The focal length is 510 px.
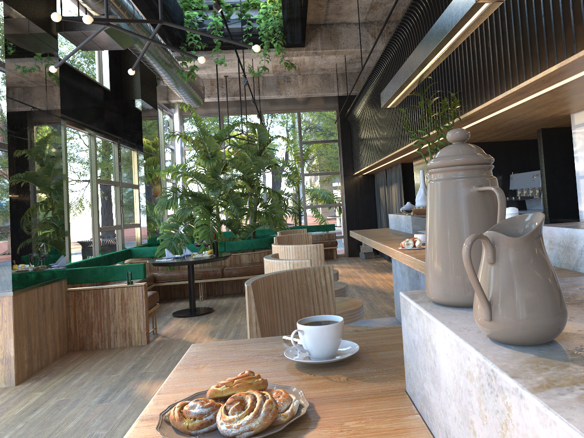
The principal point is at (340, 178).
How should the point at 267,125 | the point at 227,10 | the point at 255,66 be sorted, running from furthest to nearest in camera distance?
1. the point at 267,125
2. the point at 255,66
3. the point at 227,10

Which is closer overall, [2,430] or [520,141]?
[2,430]

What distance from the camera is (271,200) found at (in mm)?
12676

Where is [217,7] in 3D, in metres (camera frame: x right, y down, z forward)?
(-1.12, -1.56, 4.62)

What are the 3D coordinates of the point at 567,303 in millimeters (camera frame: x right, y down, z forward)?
(281, 154, 625)

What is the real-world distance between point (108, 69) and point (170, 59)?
100 centimetres

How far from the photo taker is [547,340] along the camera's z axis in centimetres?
46

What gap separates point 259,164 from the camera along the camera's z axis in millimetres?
8960

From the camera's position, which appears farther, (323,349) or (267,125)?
(267,125)

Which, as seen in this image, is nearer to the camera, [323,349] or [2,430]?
[323,349]

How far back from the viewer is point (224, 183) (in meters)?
8.45

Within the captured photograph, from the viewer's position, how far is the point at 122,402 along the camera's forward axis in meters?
3.68

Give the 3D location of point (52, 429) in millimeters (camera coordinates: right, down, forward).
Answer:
(-1863, 1630, 3285)

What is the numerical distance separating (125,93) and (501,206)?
8.72 meters

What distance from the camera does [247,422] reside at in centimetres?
64

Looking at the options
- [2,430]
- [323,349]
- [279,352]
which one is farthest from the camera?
[2,430]

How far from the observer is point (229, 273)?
25.4 feet

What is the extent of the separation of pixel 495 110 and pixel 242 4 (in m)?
5.49

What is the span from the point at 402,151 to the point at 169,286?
169 inches

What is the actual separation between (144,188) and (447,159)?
27.3ft

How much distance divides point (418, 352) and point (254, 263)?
304 inches

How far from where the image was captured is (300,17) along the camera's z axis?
7.30 m

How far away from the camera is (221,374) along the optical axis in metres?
0.91
